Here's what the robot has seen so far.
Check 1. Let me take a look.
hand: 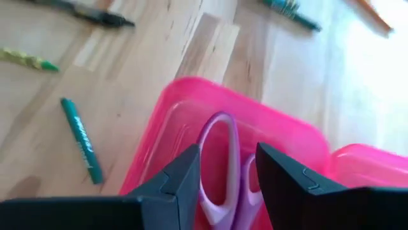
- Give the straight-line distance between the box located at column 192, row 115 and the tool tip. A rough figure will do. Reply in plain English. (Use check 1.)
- My estimate: 8 centimeters.
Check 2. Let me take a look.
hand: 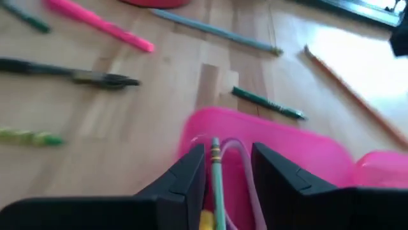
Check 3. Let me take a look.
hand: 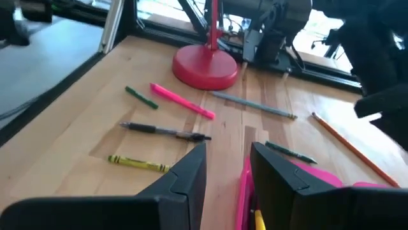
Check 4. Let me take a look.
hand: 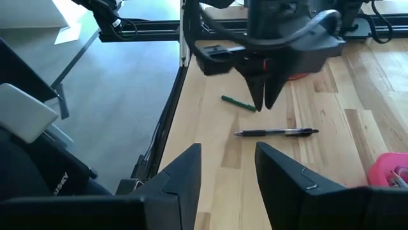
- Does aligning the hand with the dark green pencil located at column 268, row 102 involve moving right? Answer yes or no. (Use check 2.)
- yes
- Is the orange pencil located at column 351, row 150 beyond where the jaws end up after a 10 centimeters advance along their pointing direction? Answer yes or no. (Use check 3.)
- yes
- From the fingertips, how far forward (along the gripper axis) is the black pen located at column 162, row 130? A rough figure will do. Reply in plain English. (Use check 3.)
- About 20 centimeters, forward only.
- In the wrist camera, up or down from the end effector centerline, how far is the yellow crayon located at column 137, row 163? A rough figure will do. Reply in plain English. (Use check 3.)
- A correction of 10 centimeters down.
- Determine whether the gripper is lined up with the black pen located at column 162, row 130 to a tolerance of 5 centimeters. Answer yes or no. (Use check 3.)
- no
